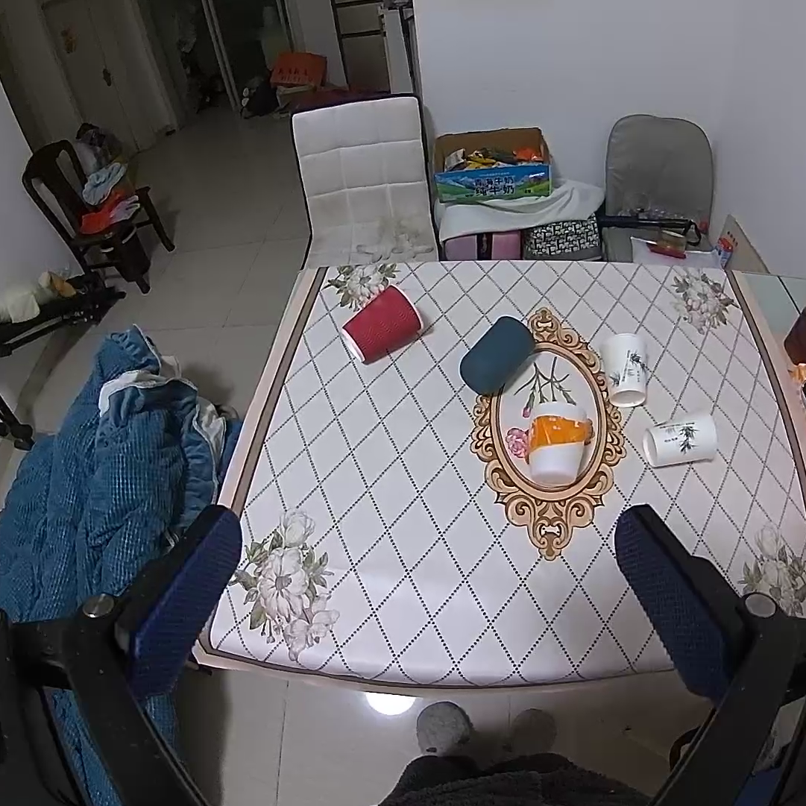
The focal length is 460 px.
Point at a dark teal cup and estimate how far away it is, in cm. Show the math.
Pixel: (495, 353)
Edges: (469, 388), (526, 327)
Size in the image = sqrt((526 - 469)^2 + (388 - 327)^2) = 83 px
Actual size ≈ 12.4 cm
Distance from the camera = focal length * actual size / size in the image = 460 * 12.4 / 83 = 68.7 cm
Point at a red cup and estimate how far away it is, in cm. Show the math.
Pixel: (384, 324)
Edges: (350, 353), (411, 304)
Size in the image = sqrt((411 - 350)^2 + (353 - 304)^2) = 78 px
Actual size ≈ 12.1 cm
Distance from the camera = focal length * actual size / size in the image = 460 * 12.1 / 78 = 71.4 cm
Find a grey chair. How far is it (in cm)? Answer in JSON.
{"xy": [658, 181], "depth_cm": 131.0}
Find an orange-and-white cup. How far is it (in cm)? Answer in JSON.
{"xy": [558, 441], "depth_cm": 54.1}
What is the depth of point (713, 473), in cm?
55.5
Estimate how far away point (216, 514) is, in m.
0.10
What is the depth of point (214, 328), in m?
1.92
